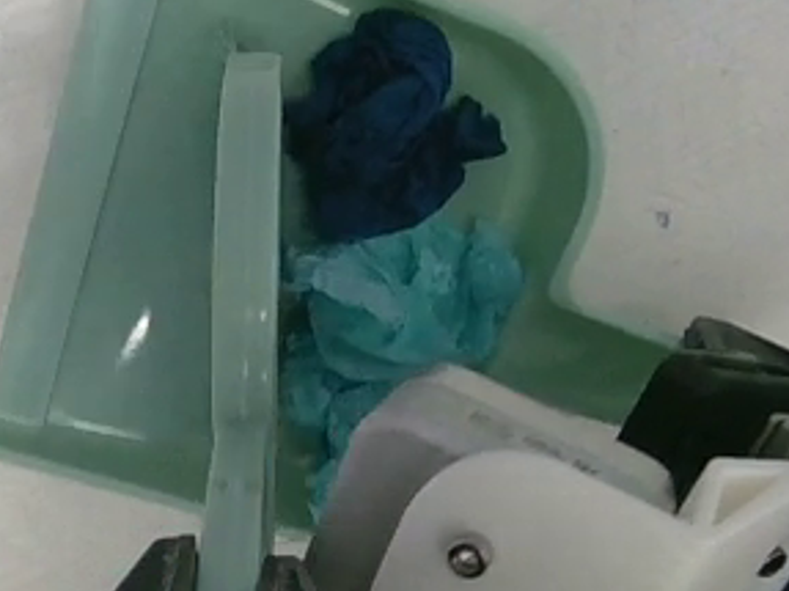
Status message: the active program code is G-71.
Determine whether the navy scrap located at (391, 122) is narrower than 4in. Yep
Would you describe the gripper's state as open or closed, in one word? Closed
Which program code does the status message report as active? Program code G-71
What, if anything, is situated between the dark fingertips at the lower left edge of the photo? The fingertips are on either side of a long, narrow, pale green implement.
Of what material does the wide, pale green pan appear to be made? It appears to be made of translucent plastic.
